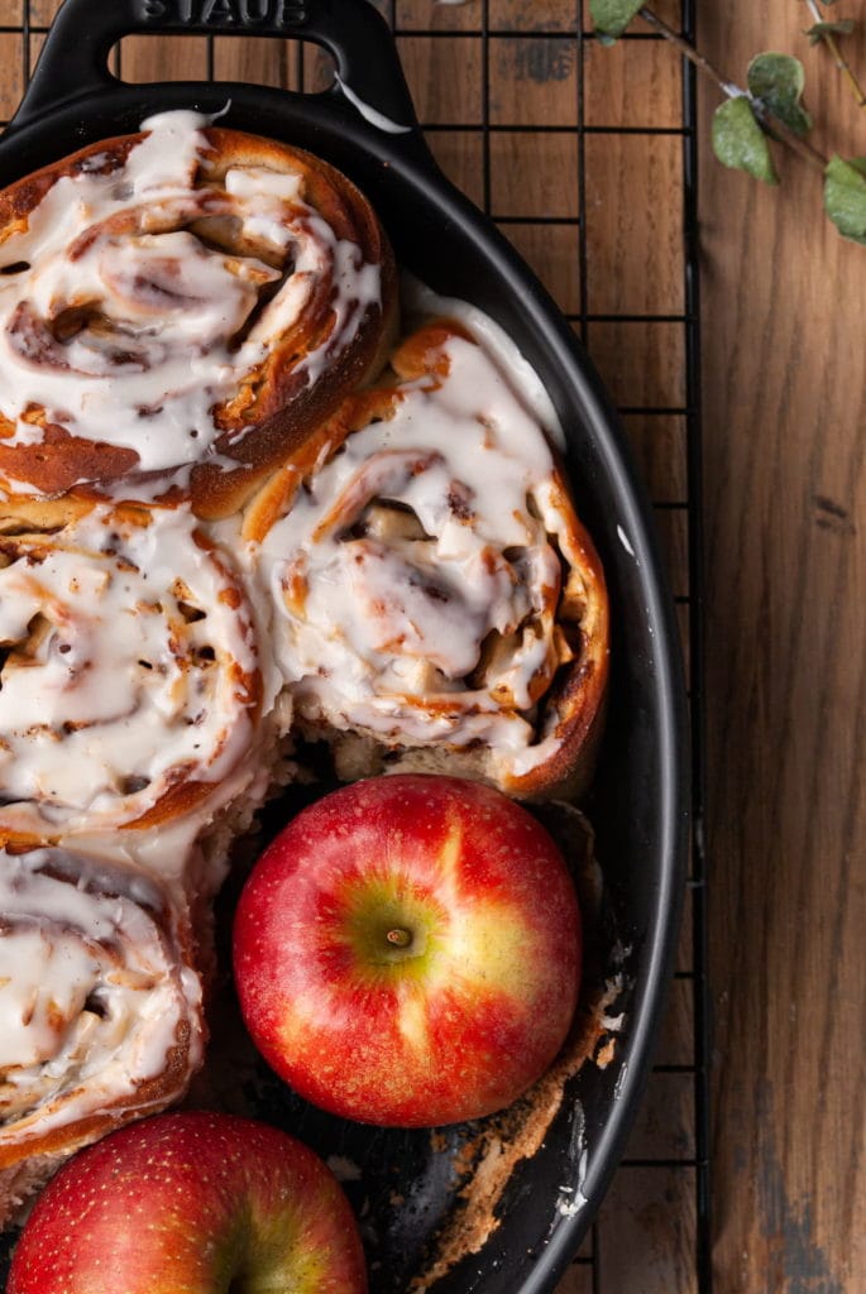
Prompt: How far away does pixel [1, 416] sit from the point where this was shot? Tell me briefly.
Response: Close to 18 inches.

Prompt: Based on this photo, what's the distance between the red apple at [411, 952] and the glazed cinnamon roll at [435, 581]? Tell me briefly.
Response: approx 3 inches

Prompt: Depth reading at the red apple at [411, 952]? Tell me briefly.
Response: Looks like 18 inches.

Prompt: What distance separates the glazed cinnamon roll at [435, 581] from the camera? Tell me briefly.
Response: About 18 inches from the camera.

